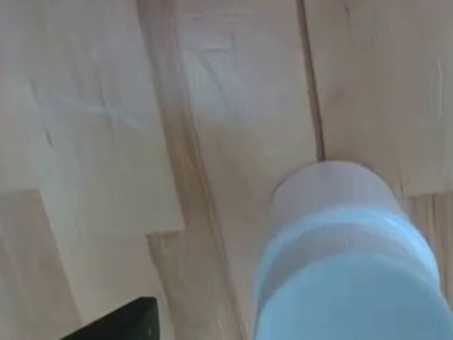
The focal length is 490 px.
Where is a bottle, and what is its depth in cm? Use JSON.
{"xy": [350, 310], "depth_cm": 8.1}
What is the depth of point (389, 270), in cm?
8.0
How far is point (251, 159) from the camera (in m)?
0.145
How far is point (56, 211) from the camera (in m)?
0.154
